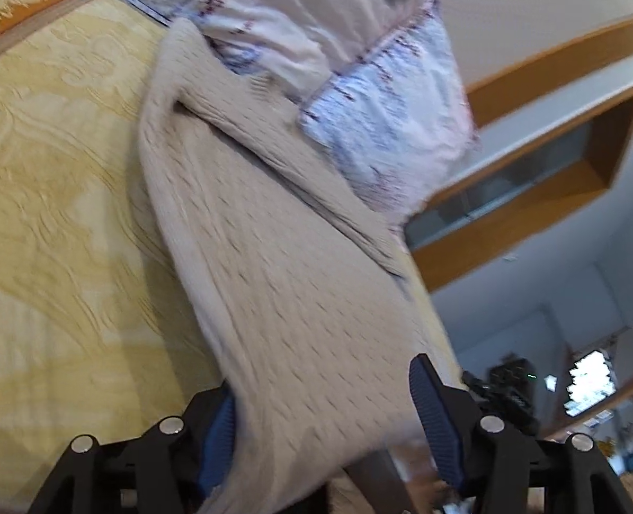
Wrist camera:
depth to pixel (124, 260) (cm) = 11.4
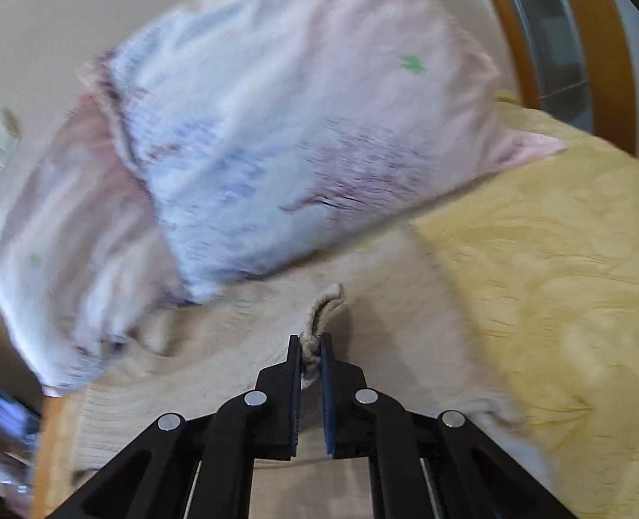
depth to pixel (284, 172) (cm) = 22.5
